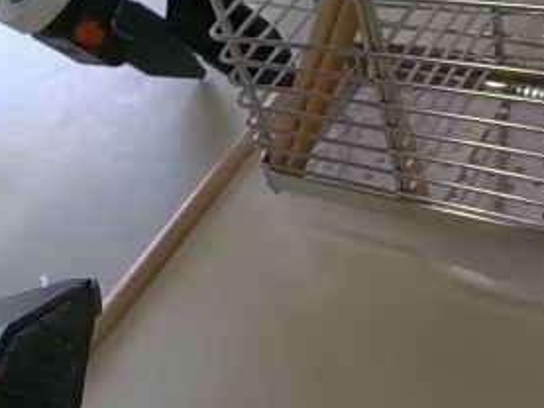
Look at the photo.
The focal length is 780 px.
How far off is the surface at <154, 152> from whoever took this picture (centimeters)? 39.5
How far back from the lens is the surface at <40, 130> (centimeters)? 43.9
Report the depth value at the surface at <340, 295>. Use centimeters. 29.5
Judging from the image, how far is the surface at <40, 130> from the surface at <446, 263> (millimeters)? 255
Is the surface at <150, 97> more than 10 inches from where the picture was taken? Yes
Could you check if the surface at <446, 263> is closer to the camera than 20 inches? Yes
